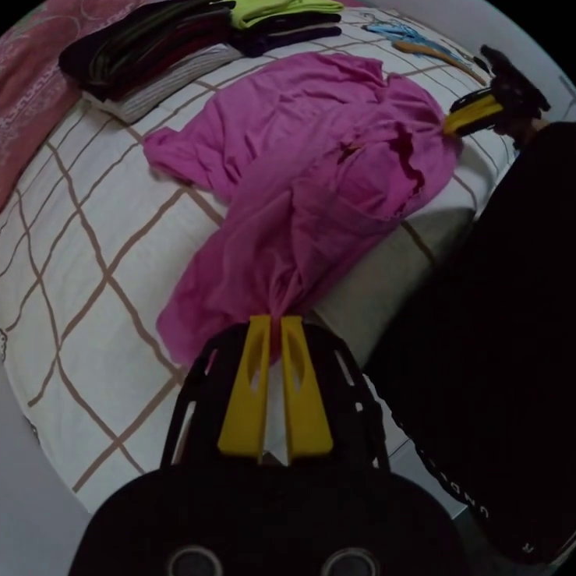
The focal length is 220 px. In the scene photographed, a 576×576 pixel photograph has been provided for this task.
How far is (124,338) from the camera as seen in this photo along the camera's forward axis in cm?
25.5

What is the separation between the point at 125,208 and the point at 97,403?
328 millimetres

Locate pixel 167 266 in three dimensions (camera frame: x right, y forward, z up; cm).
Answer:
(-16.4, 27.3, 3.4)

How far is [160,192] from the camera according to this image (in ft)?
0.960

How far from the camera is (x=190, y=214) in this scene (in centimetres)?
28.7

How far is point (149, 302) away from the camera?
265 millimetres

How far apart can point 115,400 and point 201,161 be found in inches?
15.05

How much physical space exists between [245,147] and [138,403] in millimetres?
403

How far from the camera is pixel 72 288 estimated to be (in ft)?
0.864

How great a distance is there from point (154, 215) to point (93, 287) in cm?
15.5

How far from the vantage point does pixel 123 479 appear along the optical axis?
0.683 ft

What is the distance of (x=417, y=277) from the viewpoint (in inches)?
11.25

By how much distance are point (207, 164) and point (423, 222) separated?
1.056 ft

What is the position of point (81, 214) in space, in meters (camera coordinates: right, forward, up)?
(-0.385, 0.288, 0.160)

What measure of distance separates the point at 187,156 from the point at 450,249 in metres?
0.418

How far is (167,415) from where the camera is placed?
0.244 meters

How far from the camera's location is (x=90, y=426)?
21.8 cm

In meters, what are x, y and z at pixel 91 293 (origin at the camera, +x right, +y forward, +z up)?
(-0.314, 0.262, 0.004)
